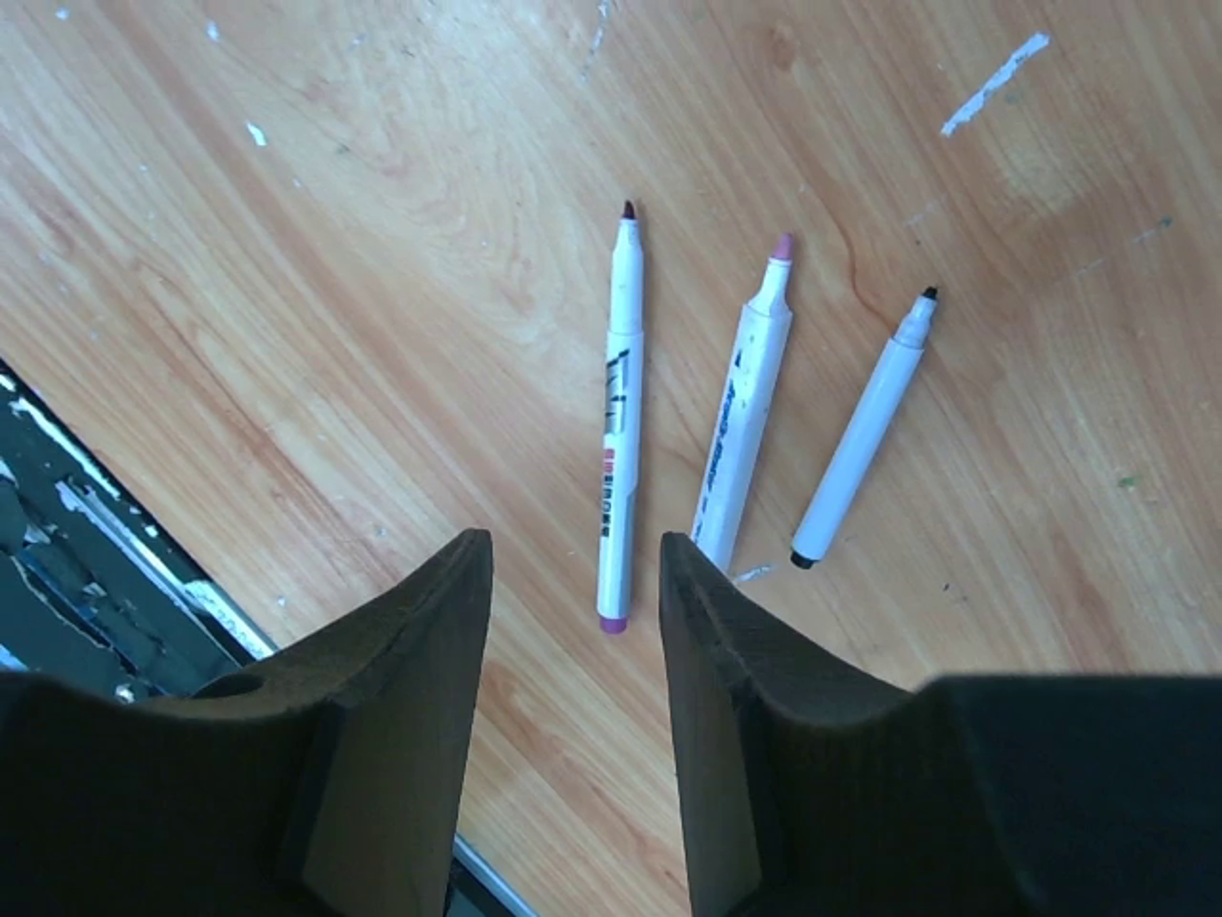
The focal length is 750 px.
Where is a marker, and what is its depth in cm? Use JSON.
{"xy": [902, 354], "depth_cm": 18.6}
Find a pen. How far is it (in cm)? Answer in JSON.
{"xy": [625, 335], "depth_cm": 19.8}
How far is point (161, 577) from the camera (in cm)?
28.8
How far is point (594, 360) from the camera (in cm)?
21.2
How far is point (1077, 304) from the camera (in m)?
0.179
